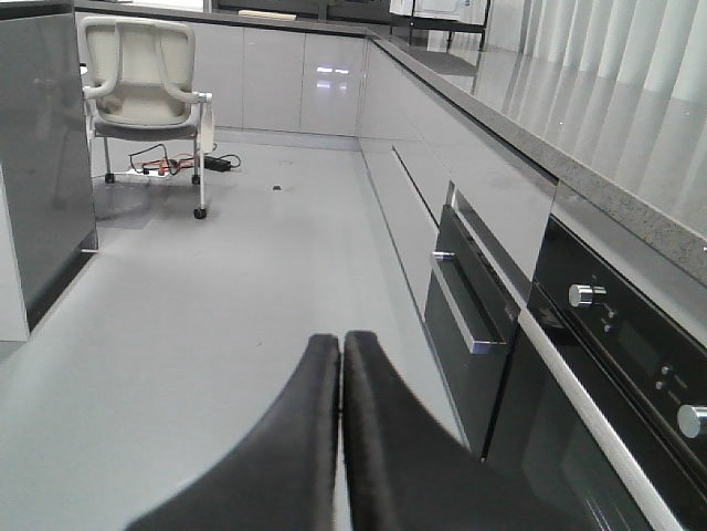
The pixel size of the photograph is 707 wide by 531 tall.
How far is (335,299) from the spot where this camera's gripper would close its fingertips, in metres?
1.896

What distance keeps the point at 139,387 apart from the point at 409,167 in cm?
118.6

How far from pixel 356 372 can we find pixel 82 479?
1338 millimetres

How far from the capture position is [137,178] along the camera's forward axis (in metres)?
3.027

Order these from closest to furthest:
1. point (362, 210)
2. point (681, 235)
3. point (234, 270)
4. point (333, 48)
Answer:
point (681, 235) < point (234, 270) < point (362, 210) < point (333, 48)

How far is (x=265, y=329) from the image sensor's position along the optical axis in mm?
1798

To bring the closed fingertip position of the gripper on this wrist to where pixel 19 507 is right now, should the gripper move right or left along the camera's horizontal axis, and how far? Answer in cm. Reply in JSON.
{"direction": "left", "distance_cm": 66.2}

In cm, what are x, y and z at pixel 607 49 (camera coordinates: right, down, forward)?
(92.5, -66.8, 192.1)

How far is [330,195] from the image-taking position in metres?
3.078

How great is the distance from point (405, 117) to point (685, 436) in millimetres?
1725

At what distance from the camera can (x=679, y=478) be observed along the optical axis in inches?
21.96

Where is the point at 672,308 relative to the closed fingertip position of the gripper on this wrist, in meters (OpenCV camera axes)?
(0.350, 0.041, 0.463)

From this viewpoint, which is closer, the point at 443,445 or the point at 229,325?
the point at 443,445

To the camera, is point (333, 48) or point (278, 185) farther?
point (333, 48)

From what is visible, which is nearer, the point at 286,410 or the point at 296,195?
the point at 286,410

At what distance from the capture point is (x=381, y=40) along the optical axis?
2.825 meters

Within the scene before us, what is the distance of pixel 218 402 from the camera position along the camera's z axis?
4.797 ft

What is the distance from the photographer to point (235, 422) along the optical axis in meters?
1.402

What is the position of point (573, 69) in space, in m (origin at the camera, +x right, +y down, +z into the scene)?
(0.881, -0.651, 2.089)

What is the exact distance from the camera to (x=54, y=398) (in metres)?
1.423

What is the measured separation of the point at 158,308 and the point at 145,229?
68.4 cm

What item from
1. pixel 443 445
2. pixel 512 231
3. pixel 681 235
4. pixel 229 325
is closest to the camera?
pixel 443 445

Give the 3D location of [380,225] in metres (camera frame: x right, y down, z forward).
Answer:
(0.196, -0.079, 2.729)

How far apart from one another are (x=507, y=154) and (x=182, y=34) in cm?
165.0

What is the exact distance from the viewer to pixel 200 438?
133.9 centimetres

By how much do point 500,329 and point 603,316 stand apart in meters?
0.356

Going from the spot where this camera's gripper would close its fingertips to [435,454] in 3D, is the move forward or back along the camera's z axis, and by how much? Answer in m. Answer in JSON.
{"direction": "back", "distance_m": 0.047}
